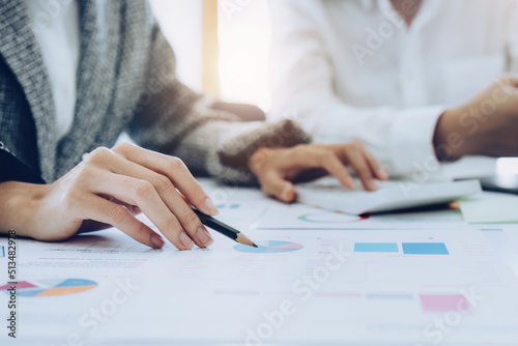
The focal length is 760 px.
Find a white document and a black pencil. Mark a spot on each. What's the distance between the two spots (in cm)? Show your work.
White document: pixel (382, 196), depth ≈ 82.1 cm
Black pencil: pixel (224, 228), depth ≈ 70.7 cm
Gap across the image ≈ 16.8 cm
Depth gap = 82.1 − 70.7 = 11.4 cm
Total distance = √(gap across the image² + depth gap²) = √(16.8² + 11.4²) = 20.3 cm
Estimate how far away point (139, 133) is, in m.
1.21
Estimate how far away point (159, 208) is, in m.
0.71
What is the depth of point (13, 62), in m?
0.85
